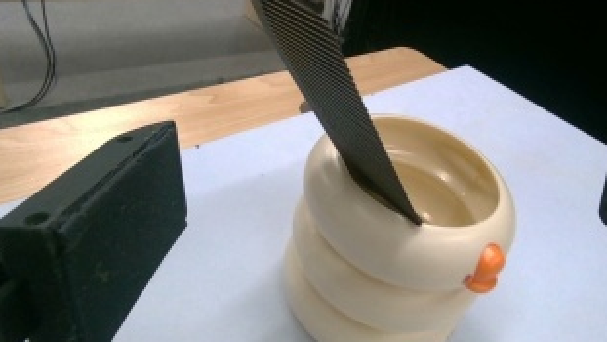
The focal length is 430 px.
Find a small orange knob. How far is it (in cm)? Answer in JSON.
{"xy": [486, 268], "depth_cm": 17.1}
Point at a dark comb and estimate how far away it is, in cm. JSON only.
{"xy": [328, 90], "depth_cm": 13.1}
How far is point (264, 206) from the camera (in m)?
0.293
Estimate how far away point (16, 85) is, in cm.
143.6
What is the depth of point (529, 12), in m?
1.138
